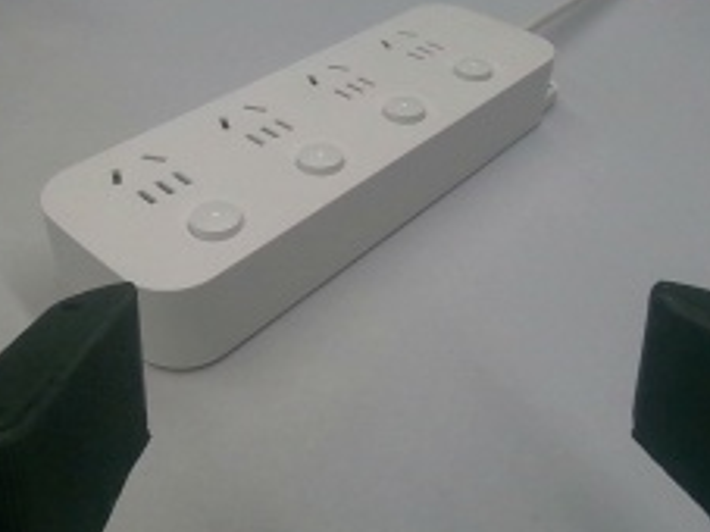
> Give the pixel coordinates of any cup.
No cup in view, so I can't say.
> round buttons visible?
Yes.
